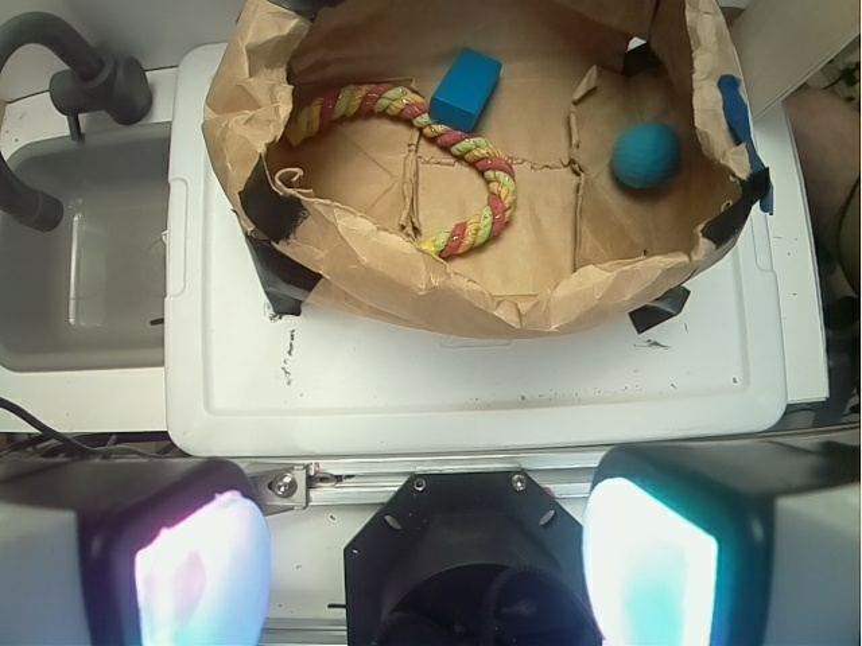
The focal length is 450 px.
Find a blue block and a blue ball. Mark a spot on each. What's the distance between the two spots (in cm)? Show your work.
Blue block: pixel (465, 86), depth ≈ 27.2 cm
Blue ball: pixel (645, 156), depth ≈ 25.8 cm
Difference across the image ≈ 11.7 cm
Depth difference = 27.2 − 25.8 = 1.4 cm
Distance = √(difference across the image² + depth difference²) = √(11.7² + 1.4²) = 11.8 cm
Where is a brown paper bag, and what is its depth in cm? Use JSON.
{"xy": [446, 290], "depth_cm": 16.3}
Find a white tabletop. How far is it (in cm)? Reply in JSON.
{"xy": [470, 392], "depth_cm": 27.9}
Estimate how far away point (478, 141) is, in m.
0.276
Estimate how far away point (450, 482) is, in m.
0.267
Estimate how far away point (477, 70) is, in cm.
28.0
